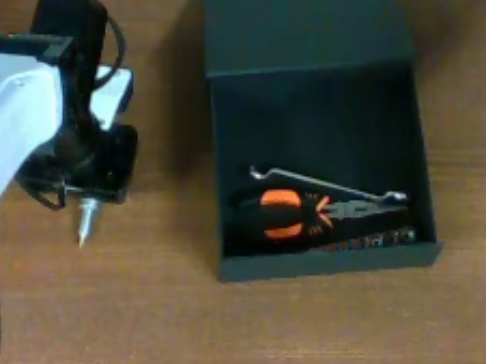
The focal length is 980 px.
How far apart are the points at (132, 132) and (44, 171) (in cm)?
8.4
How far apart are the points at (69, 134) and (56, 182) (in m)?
0.097
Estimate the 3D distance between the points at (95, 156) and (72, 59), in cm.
14.7
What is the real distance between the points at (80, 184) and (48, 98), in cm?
20.1
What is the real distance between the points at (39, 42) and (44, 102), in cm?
6.3
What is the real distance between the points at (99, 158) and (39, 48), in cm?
17.7
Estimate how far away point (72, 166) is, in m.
0.822
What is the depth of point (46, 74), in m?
0.662
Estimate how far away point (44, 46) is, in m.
0.695
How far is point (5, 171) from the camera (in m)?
0.603
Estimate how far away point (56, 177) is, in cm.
84.9
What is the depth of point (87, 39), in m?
0.797
